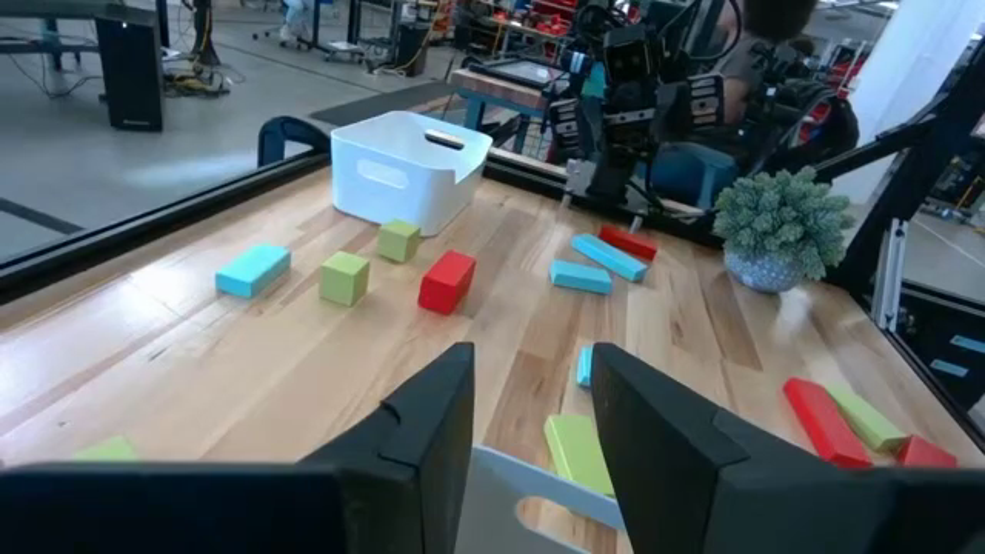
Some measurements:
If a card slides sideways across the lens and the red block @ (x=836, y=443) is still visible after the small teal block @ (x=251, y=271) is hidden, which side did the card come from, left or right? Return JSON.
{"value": "left"}
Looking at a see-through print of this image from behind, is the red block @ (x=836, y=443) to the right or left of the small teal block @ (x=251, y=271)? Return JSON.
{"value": "left"}
